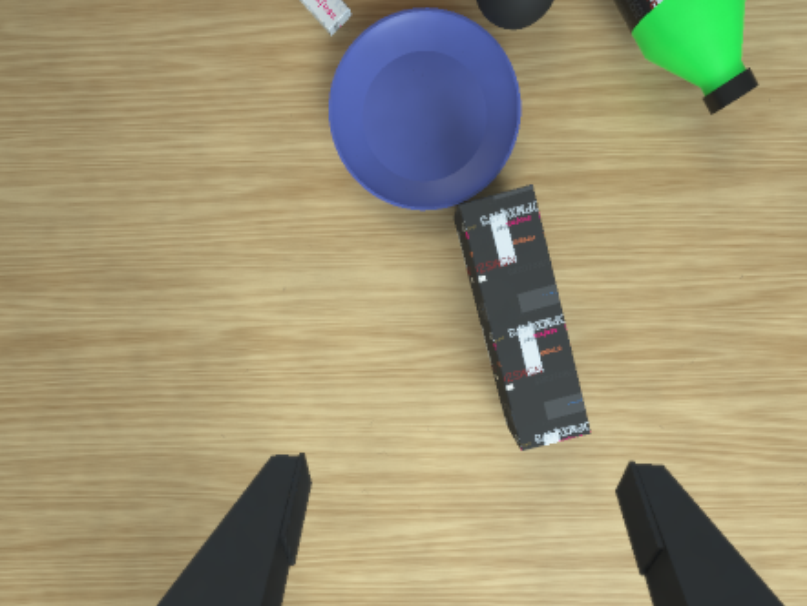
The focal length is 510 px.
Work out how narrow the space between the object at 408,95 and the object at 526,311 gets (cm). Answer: 0.6 cm.
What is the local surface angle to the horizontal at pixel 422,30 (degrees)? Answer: 29°.
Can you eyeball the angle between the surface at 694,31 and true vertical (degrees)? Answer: 46°.
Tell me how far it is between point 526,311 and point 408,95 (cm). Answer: 18.2 cm.
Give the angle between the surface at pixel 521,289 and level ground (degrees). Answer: 0°.
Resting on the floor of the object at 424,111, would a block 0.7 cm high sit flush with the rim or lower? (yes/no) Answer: Yes.
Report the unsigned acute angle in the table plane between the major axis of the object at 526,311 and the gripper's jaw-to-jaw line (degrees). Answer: 74°.
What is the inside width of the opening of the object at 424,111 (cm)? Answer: 13.2 cm.
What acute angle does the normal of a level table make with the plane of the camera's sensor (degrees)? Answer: 87°.
